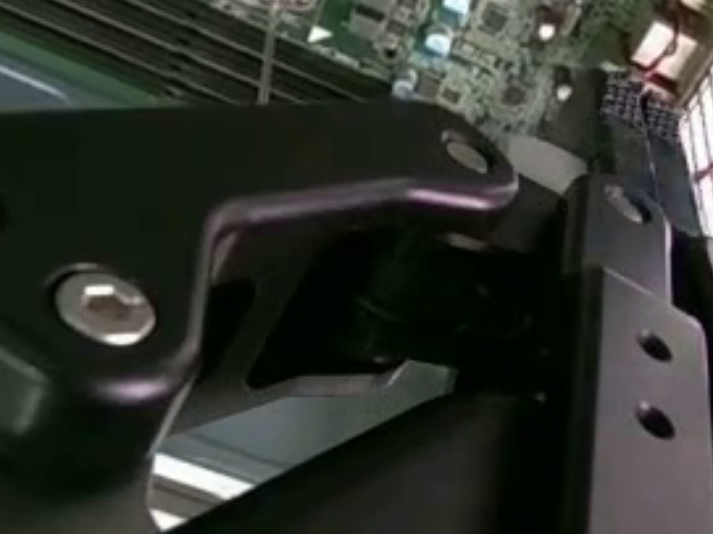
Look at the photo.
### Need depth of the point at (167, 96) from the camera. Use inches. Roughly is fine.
approximately 15 in

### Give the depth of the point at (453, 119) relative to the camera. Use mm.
approximately 126 mm

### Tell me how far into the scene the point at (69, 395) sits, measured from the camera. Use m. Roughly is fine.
approximately 0.07 m

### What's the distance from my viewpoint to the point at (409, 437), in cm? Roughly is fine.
approximately 9 cm

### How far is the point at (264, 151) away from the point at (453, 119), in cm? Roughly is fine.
approximately 3 cm

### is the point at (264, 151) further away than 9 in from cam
no

